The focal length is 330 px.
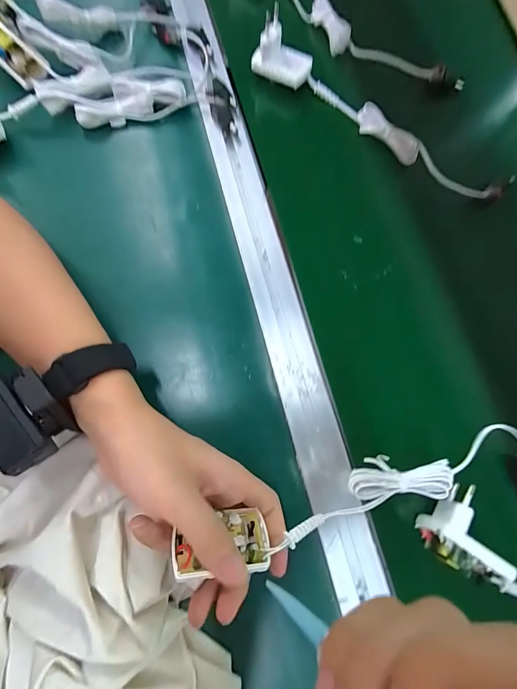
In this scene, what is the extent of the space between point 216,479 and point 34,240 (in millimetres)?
225

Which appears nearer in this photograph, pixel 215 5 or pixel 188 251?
pixel 188 251

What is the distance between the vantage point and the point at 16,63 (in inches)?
13.27

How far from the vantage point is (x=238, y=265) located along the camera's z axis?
306mm

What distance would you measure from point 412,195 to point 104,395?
1.533ft

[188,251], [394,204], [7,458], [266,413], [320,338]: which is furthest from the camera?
[320,338]

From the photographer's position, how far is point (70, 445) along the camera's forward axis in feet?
0.80

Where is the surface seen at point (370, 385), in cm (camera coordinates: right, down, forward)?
(22.5, 8.2, 65.0)

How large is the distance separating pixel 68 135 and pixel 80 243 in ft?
0.44

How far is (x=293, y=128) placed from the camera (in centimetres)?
41.7

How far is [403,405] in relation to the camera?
635 mm

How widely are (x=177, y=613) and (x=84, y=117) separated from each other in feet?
1.44

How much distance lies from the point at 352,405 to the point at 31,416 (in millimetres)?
587

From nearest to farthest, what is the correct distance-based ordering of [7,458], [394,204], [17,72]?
[7,458] → [17,72] → [394,204]

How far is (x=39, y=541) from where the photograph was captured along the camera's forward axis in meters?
0.19

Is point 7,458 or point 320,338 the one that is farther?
point 320,338

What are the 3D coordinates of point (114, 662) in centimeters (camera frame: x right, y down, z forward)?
(-8.3, 18.5, 18.5)

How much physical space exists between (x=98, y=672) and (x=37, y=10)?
58.8cm

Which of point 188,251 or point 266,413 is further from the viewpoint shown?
point 188,251

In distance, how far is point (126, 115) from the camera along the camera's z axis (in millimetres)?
347

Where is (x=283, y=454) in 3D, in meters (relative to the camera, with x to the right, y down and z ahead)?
(0.021, 0.092, 0.270)

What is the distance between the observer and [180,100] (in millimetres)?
344

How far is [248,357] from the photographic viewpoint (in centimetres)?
28.5
